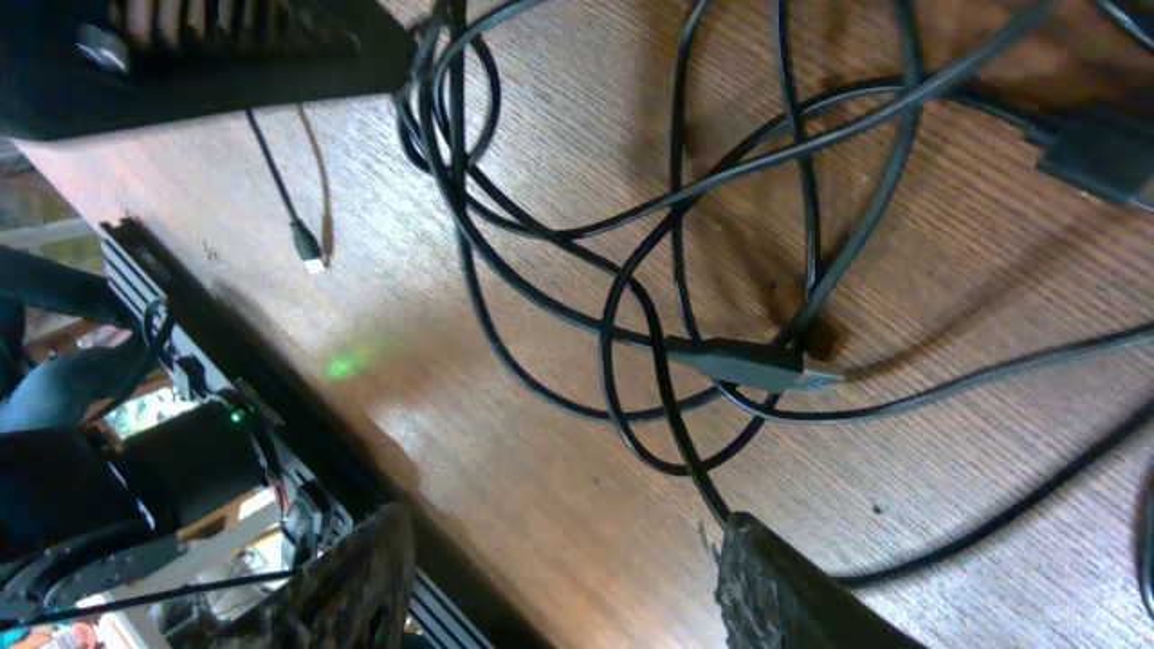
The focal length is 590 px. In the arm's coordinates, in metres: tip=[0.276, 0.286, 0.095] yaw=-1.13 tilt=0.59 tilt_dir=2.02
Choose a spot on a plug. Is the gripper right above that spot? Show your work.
Plug: at (1095, 145)
Going straight down, the gripper lands at: (742, 350)
Offset right in the image ≈ 0.060 m
Offset up in the image ≈ 0.056 m
Image right, in the arm's axes = (cos(yaw), sin(yaw)) = (cos(-1.13), sin(-1.13)) = (0.427, -0.904)
Image up, in the arm's axes = (-sin(yaw), cos(yaw)) = (0.904, 0.427)
Move = offset right × image right + offset up × image up = 0.060 × (0.427, -0.904) + 0.056 × (0.904, 0.427) = (0.076, -0.030) m
Goal = tip + move = (0.276, 0.286) + (0.076, -0.030) = (0.352, 0.256) m
Length of the move = √(0.076² + (-0.030)²) = 0.082 m
Lined up (within 0.02 m)? 0.082 ≥ 0.02, so no
